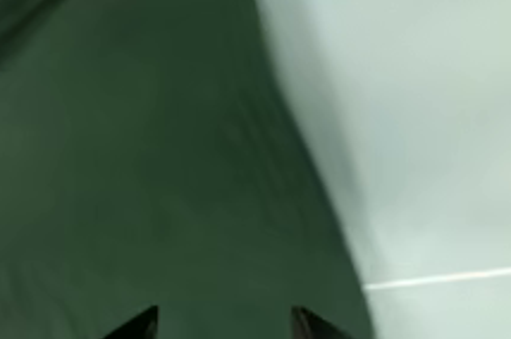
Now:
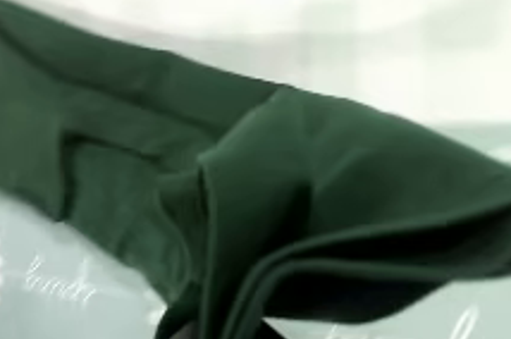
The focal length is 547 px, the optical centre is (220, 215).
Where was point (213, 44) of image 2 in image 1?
out of view
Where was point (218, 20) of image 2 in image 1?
out of view
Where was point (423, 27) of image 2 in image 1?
out of view
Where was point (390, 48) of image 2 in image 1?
out of view
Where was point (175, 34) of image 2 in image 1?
out of view
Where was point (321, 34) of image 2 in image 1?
out of view
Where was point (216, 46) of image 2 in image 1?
out of view
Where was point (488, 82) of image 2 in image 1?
out of view
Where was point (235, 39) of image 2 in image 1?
out of view
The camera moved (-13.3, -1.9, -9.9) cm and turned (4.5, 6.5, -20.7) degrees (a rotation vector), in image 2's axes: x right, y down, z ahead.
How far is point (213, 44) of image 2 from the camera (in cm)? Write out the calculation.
In image 1: out of view, so can't triangulate
Estimated depth ≈ 38.5 cm
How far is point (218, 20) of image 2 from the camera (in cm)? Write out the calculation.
In image 1: out of view, so can't triangulate
Estimated depth ≈ 38.0 cm
